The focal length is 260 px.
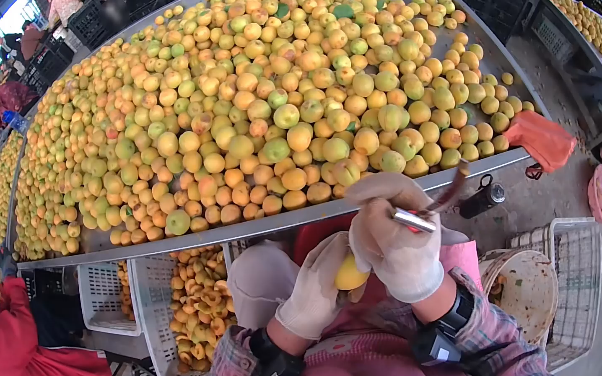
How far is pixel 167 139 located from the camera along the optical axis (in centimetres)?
50.5

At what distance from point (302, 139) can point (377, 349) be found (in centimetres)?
36.7

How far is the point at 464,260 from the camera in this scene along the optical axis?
0.349 metres

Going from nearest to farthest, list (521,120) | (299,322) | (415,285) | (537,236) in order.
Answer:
(415,285) → (299,322) → (521,120) → (537,236)

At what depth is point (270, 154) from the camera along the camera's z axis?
1.518 feet

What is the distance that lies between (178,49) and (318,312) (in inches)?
27.01

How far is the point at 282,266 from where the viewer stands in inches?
16.56

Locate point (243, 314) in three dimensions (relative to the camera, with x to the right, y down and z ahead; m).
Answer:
(-0.106, 0.227, 0.414)

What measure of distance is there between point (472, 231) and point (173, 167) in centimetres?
97.0

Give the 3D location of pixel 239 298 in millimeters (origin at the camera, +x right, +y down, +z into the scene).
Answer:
(-110, 196, 419)

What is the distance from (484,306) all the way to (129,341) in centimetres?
127.8

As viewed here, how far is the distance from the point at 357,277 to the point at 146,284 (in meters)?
0.710

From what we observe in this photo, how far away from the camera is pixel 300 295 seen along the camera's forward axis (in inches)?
10.40

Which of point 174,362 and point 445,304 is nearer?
point 445,304

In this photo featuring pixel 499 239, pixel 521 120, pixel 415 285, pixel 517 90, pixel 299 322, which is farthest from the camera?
pixel 499 239

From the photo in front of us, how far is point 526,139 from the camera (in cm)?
39.5

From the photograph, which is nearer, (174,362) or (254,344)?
(254,344)

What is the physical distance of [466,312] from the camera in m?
0.202

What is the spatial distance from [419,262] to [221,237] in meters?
0.359

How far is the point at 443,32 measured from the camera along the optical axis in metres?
0.606

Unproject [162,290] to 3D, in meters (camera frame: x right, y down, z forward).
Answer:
(-0.474, 0.347, 0.732)

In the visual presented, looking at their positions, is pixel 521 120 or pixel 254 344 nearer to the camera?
pixel 254 344

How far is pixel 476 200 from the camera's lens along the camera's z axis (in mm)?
682
